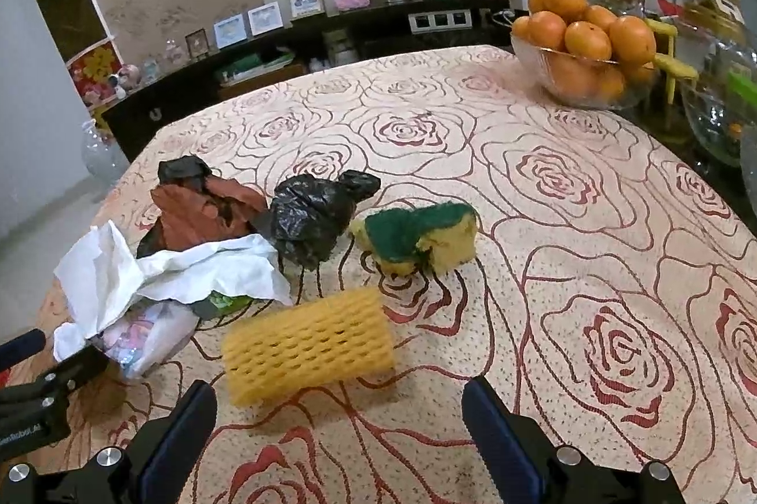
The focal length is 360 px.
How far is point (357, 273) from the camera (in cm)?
20.2
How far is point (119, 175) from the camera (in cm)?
160.3
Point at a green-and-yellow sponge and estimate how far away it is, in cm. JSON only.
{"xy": [418, 236], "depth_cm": 16.2}
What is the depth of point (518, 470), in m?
0.070
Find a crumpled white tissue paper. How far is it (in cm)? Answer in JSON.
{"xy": [179, 275], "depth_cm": 17.7}
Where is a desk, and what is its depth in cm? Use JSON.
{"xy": [603, 234], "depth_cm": 17.4}
